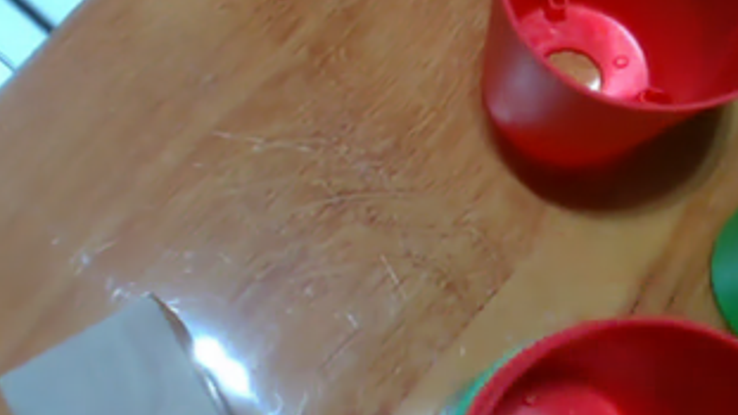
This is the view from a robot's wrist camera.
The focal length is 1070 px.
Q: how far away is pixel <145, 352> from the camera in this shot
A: About 279 mm from the camera.
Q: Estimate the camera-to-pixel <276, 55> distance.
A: About 354 mm from the camera.
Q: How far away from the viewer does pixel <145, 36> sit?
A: Pixel <145, 36> sits about 353 mm away.
